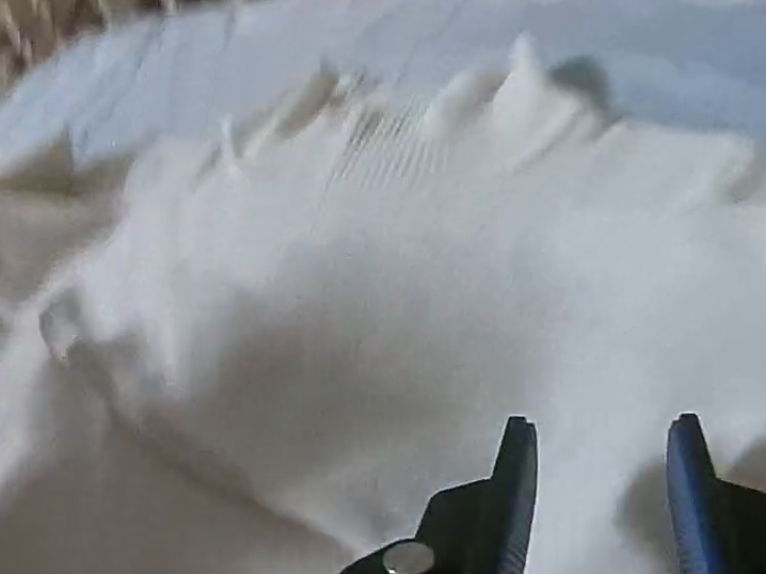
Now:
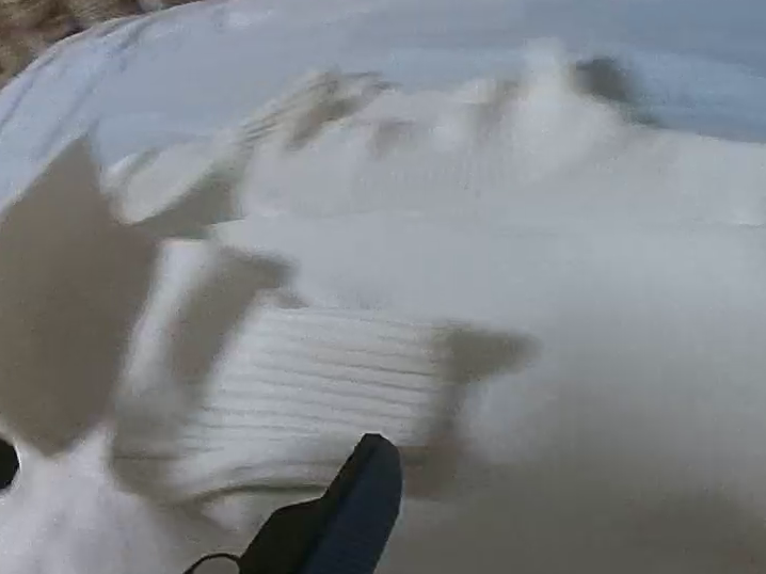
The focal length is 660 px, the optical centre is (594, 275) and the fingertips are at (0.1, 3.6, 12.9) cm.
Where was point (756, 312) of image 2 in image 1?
[693, 286]
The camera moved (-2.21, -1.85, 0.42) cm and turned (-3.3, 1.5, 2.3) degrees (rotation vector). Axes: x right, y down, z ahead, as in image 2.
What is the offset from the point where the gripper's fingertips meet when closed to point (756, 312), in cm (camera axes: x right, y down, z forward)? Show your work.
Same point in image 1: (693, 286)
Lens distortion: small
Without the rotation = (693, 286) rotated by (3.3, -1.5, -2.3) degrees = (675, 244)
Shift in x = 675 - 756 = -81 px
Pixels from centre = 675 - 594 = 81 px
Depth = (focal length × move right - pixels from centre × move ahead) / shift = (660 × (-2.21) - 81 × 0.42) / (-81) = (-1458.6 - 34.02) / (-81) = -1492.62 / (-81) = 18.4 cm
Right of the camera = (x - centre x) × depth / focal length = (756 - 594) × 18.4 / 660 = 4.5 cm
Down from the camera = (y - centre y) × depth / focal length = (312 - 275) × 18.4 / 660 = 1.0 cm
From the fingertips = (right, down, depth) - fingertips = (4.5, 1.0, 18.4) - (0.1, 3.6, 12.9) = (4.4, -2.6, 5.5) cm
Would closing now pinch that exact spot? no
